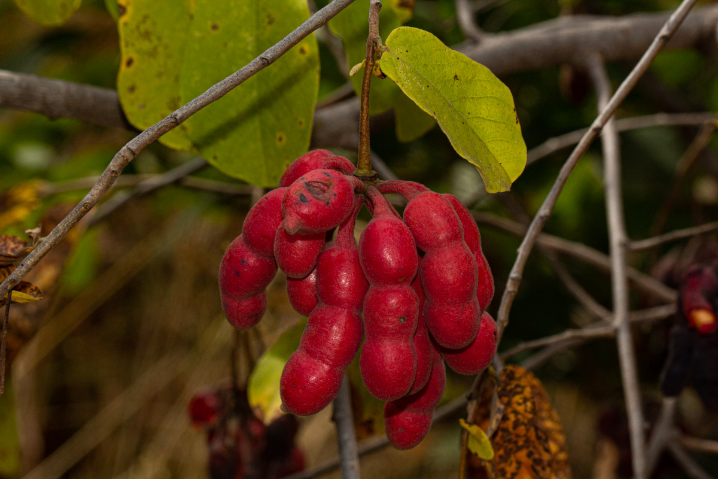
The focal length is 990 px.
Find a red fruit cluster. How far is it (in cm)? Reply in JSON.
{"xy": [365, 288], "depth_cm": 18.4}
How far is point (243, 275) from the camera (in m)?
0.19
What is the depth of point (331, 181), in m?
0.18
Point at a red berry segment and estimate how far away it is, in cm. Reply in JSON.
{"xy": [329, 328], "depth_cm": 18.0}
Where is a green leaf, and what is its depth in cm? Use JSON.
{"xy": [459, 103], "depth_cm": 19.2}
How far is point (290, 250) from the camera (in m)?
0.18
